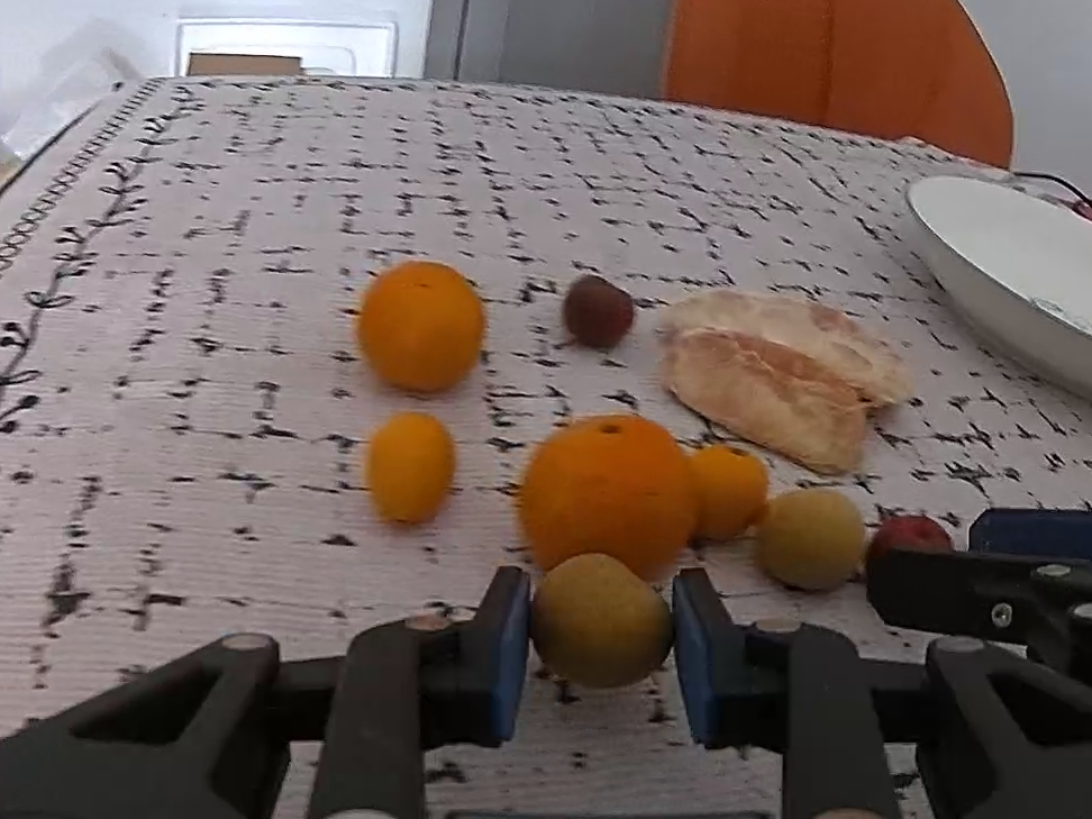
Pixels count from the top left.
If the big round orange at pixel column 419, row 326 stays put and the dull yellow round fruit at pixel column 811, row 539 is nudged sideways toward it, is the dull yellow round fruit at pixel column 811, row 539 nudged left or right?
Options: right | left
left
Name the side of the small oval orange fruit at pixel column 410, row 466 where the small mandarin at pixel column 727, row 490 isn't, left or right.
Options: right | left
left
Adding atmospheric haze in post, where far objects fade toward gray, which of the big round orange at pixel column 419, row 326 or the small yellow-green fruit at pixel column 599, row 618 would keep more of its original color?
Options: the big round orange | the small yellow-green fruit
the small yellow-green fruit
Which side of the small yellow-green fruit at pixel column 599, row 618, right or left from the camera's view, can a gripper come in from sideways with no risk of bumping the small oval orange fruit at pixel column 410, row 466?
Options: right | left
right
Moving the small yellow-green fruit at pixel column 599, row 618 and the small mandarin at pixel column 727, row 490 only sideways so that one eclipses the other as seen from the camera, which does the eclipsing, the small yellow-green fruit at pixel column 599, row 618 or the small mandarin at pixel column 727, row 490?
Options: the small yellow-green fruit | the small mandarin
the small yellow-green fruit
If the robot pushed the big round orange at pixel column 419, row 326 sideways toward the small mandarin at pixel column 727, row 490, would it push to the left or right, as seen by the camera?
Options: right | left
right
